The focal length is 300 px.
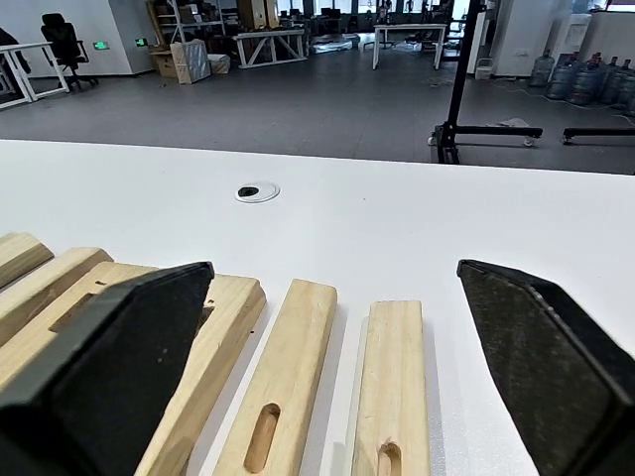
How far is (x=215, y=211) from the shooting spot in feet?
1.19

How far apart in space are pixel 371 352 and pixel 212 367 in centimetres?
9.4

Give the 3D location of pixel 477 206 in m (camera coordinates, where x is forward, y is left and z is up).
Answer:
(0.345, -0.171, 0.053)

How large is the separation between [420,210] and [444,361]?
192 millimetres

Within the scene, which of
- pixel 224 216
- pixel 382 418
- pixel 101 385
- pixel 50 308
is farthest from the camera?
pixel 224 216

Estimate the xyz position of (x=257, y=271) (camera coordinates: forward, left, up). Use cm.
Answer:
(27.5, 6.4, -1.6)

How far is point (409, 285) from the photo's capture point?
9.95 inches

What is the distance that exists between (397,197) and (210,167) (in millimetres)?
293

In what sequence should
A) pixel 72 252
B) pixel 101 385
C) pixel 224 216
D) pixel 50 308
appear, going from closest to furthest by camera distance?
pixel 101 385, pixel 50 308, pixel 72 252, pixel 224 216

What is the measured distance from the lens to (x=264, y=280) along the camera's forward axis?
26.5 centimetres

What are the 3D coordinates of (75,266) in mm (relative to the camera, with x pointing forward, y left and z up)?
(255, 213, -11)

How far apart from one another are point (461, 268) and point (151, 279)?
3.46 inches

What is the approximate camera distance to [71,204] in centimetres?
39.3

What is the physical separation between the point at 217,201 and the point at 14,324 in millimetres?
221

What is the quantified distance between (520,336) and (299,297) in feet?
0.53

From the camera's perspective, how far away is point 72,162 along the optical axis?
0.51 meters

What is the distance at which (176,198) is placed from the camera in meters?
0.39

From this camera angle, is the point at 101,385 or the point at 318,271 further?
the point at 318,271

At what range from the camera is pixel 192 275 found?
0.08 meters

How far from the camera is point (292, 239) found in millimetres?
312

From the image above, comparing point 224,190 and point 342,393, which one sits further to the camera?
point 224,190

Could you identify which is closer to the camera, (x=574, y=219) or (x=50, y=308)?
(x=50, y=308)

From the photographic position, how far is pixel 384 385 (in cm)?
16.4
